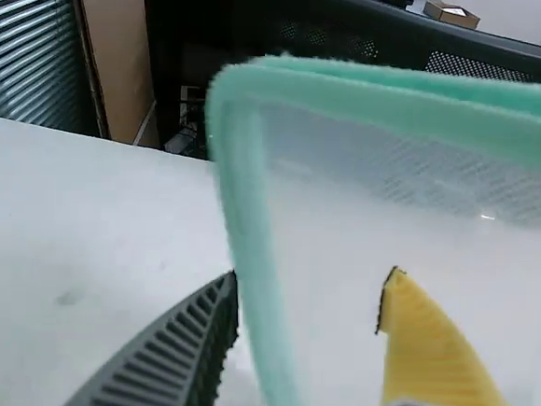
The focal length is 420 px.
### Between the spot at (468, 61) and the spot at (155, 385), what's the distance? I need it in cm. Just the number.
45.5

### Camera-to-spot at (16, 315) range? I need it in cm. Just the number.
27.7

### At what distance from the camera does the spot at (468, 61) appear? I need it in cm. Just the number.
43.4

